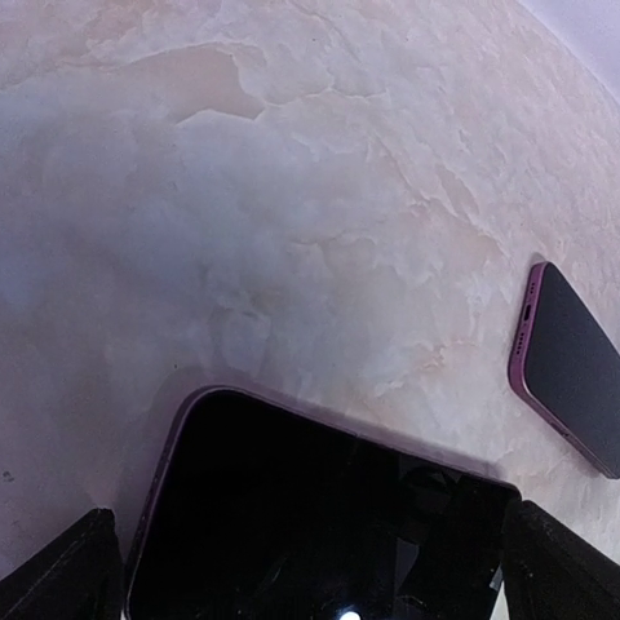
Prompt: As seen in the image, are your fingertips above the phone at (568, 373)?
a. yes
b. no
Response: b. no

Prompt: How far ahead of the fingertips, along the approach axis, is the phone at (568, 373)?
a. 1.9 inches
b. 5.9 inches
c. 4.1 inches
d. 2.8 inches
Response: c. 4.1 inches

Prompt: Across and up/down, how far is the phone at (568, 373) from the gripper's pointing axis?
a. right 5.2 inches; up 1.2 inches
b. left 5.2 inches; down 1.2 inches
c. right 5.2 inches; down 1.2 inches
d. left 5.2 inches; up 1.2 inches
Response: c. right 5.2 inches; down 1.2 inches

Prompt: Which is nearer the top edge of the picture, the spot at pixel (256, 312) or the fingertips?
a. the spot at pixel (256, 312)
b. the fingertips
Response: a. the spot at pixel (256, 312)

